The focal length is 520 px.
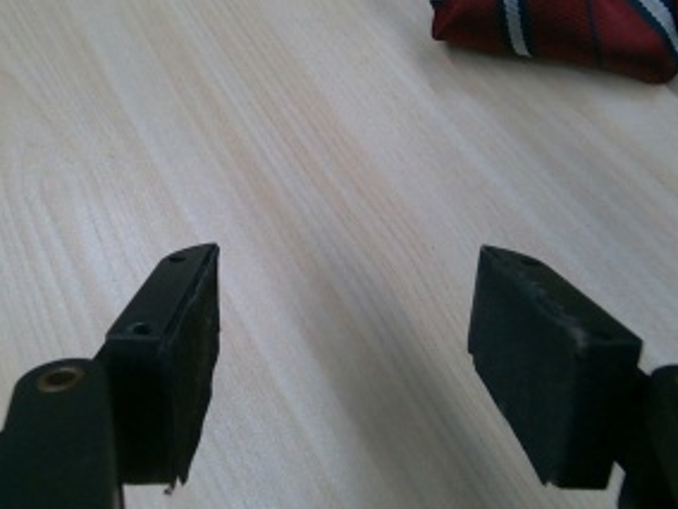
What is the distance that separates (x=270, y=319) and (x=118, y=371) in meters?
0.084

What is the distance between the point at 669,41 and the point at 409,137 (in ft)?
0.234

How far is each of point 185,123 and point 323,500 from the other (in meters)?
0.122

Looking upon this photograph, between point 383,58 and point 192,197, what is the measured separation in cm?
7.5

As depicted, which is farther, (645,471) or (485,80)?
(485,80)

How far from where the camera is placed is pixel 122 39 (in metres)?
0.179

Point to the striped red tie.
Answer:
[624,10]

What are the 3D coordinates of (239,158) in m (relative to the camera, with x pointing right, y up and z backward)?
(-0.032, 0.030, -0.163)

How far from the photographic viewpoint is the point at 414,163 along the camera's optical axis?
0.156 meters

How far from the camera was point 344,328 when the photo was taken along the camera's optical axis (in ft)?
0.482

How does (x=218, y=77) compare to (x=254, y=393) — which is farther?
(x=218, y=77)

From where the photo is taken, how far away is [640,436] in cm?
7.1

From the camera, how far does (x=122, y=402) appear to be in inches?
2.66

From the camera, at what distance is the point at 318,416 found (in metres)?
0.142

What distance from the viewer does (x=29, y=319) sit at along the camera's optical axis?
158mm

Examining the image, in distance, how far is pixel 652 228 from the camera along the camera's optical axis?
0.474 feet

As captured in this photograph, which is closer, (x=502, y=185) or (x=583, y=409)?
(x=583, y=409)

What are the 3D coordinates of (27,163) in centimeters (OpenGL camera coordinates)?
(-10.9, 3.2, -17.2)
